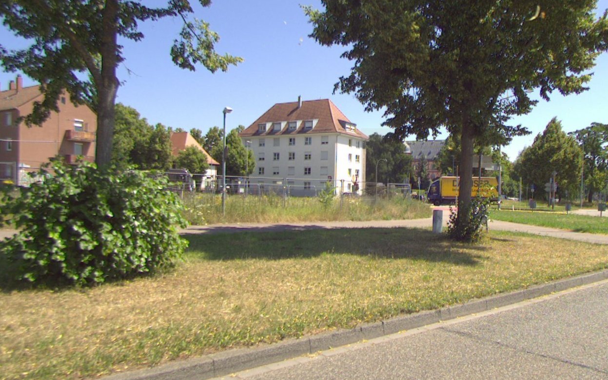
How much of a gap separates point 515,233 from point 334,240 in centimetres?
754

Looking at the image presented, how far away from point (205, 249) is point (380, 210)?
50.0 ft

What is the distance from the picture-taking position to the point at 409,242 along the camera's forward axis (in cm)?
1307

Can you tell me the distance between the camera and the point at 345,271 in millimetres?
8224

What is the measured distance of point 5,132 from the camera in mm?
55759

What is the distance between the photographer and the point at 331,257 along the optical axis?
983 cm

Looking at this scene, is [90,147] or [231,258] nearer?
[231,258]

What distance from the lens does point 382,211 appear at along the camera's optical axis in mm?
25637

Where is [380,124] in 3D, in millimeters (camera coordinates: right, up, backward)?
(2231, 1829, -13934)

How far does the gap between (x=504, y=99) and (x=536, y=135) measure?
190ft

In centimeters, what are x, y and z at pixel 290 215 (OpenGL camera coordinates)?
(-54, -109, -2145)

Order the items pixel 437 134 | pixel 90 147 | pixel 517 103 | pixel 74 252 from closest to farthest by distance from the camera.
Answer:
pixel 74 252, pixel 517 103, pixel 437 134, pixel 90 147

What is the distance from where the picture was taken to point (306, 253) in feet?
35.8

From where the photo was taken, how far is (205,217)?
19.2 meters

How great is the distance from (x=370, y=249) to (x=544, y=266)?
13.9ft

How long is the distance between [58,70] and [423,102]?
34.8 ft

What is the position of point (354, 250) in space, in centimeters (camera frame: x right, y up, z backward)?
(125, -141, -1168)

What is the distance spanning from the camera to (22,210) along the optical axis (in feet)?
23.0

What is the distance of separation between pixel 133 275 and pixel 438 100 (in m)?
9.33

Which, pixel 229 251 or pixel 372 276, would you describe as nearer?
pixel 372 276

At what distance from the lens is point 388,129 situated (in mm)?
14085

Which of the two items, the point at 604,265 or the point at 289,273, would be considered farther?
the point at 604,265

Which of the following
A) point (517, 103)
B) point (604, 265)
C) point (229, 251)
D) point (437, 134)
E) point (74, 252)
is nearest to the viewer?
point (74, 252)
